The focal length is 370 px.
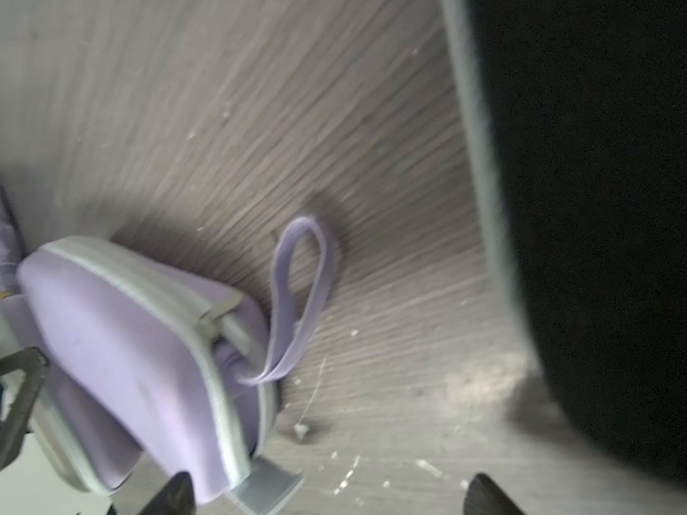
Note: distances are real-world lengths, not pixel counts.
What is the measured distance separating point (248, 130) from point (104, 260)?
0.317 feet

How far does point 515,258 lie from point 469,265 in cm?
1.1

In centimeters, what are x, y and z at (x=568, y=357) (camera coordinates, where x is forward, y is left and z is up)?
(8.5, -5.2, -2.2)

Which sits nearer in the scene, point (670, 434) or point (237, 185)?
point (670, 434)

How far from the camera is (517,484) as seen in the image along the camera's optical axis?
10.4cm

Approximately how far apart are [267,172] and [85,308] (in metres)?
0.102

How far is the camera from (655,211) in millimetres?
67

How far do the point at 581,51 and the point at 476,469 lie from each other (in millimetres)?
105

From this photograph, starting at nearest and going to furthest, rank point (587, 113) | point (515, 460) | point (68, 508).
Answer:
point (587, 113) → point (515, 460) → point (68, 508)

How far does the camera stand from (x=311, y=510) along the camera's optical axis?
186mm

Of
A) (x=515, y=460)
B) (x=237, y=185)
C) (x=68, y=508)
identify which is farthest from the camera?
(x=68, y=508)

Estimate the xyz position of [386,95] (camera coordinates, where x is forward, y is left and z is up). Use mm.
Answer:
(93, -10, 37)

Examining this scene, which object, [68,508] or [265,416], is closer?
[265,416]

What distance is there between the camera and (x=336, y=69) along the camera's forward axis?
99 mm

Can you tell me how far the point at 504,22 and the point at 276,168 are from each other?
75 millimetres

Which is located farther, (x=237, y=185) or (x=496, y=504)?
(x=237, y=185)

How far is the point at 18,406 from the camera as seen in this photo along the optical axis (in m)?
0.217

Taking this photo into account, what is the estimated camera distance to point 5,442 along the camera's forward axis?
0.709ft

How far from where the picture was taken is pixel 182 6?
12.6 cm

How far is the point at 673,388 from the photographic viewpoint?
0.074 m

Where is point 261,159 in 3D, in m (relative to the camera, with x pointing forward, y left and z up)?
(0.127, 0.028, 0.030)

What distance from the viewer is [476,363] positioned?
10.1 cm
